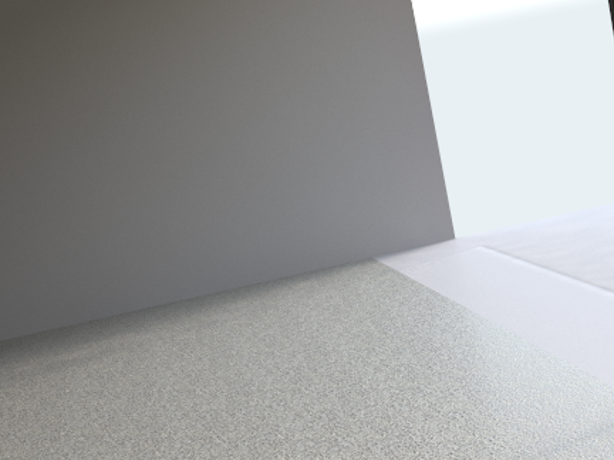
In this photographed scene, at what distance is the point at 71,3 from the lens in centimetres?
667

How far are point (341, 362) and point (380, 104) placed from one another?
2.57m

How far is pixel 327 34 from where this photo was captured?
6902 millimetres

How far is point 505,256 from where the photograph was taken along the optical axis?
6.26m

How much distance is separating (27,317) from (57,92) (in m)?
1.21

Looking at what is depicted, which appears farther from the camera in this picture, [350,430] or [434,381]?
[434,381]

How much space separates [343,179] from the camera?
6992 mm

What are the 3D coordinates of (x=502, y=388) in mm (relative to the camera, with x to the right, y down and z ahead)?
(616, 500, 3956)

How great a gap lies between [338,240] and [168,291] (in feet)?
3.23

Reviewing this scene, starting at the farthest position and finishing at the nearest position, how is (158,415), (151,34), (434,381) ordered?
(151,34)
(158,415)
(434,381)

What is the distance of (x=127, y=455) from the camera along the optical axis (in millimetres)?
4054

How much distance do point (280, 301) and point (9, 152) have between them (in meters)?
1.69

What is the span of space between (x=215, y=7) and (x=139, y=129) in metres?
0.77

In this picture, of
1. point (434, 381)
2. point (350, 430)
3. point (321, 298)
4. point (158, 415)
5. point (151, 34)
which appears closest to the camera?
point (350, 430)

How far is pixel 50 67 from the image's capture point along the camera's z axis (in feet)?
21.9

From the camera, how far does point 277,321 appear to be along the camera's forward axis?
227 inches

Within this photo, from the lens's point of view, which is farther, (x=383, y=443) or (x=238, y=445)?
(x=238, y=445)

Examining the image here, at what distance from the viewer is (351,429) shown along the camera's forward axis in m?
3.84

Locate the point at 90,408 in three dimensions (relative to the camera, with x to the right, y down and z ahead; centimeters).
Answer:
(-83, 68, 480)

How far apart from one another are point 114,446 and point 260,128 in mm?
3013

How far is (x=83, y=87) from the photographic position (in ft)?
22.0

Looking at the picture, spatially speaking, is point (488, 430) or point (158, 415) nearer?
point (488, 430)

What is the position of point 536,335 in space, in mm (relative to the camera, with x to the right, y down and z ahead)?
(828, 383, 4534)
